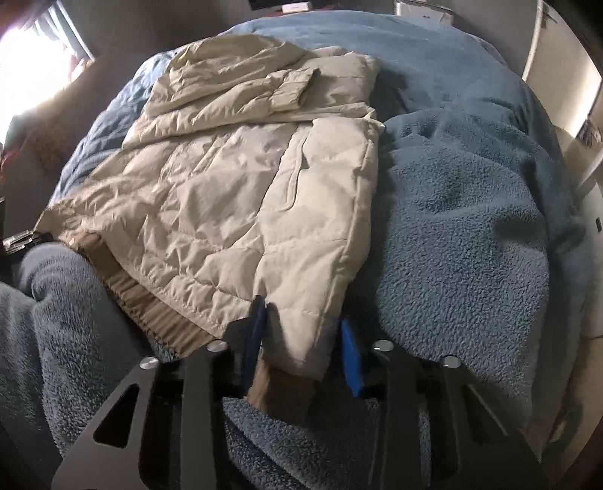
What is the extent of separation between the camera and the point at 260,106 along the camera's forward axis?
303mm

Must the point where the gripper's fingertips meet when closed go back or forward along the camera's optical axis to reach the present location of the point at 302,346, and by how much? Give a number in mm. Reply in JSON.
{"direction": "back", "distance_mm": 36}

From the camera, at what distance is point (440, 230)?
4.58 inches

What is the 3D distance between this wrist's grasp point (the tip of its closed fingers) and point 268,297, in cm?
2.2

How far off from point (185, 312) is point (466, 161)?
9.09 inches

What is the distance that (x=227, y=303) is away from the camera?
0.454 feet

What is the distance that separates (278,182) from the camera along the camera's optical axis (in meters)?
0.22

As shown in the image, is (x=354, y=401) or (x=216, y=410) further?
(x=354, y=401)

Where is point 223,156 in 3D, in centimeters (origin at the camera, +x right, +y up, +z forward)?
(-10.0, 11.5, 27.3)

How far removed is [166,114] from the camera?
1.182 ft

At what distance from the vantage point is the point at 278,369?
0.315 ft

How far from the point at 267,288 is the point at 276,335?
32mm

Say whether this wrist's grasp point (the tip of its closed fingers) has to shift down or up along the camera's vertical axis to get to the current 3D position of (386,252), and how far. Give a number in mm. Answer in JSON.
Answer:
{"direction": "up", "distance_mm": 33}

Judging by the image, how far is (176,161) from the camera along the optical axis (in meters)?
0.32

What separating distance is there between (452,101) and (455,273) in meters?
0.33

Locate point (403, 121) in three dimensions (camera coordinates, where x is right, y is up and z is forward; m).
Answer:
(0.122, 0.150, 0.230)

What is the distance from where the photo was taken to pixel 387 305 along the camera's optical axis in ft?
0.34

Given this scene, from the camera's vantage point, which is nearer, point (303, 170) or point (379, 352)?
point (379, 352)

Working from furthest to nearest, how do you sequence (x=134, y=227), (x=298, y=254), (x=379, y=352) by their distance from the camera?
1. (x=134, y=227)
2. (x=298, y=254)
3. (x=379, y=352)

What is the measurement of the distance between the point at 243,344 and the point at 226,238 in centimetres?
11.7

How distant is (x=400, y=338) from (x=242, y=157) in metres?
0.25

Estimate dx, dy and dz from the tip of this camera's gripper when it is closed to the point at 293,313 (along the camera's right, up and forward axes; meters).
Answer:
(-0.005, 0.006, -0.025)

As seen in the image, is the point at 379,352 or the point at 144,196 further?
the point at 144,196

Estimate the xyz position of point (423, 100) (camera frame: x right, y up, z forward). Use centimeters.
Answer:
(20.0, 23.8, 28.6)

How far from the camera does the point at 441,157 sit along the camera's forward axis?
0.478 feet

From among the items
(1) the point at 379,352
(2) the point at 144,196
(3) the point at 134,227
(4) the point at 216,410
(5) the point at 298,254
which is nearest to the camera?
(4) the point at 216,410

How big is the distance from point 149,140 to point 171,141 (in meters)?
0.06
